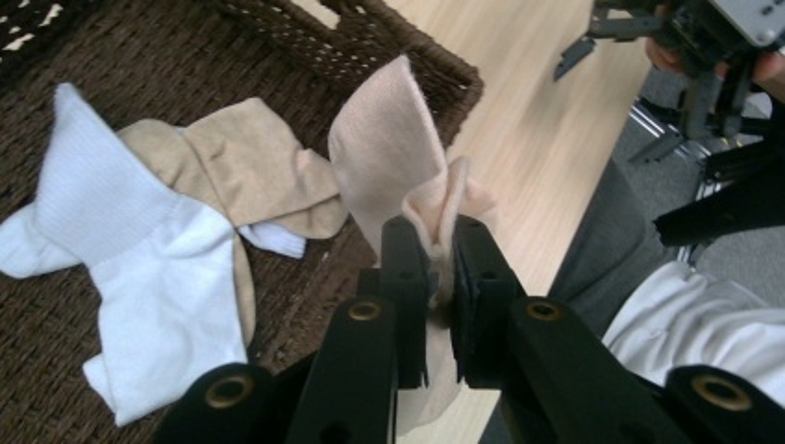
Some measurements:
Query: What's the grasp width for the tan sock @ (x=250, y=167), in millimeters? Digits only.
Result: 71
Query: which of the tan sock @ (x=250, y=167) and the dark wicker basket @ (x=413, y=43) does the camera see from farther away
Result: tan sock
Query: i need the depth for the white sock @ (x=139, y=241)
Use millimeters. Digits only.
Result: 252
